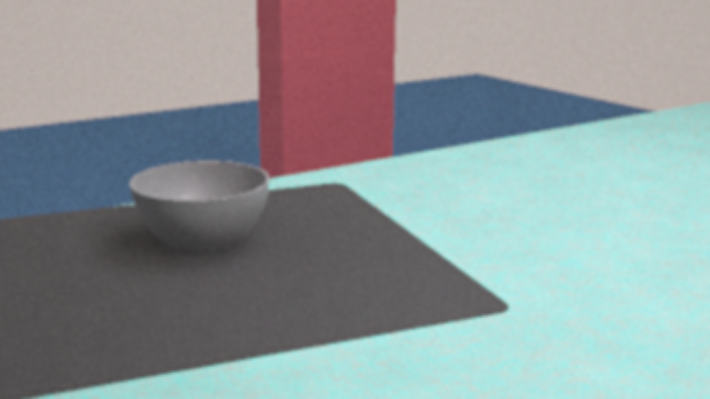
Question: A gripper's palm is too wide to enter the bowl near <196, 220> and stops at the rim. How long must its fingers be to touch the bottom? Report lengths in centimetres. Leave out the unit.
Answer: 6.0

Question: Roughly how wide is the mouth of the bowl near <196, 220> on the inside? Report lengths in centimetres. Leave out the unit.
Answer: 12.4

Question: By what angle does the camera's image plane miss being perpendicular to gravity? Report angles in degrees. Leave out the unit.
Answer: 72

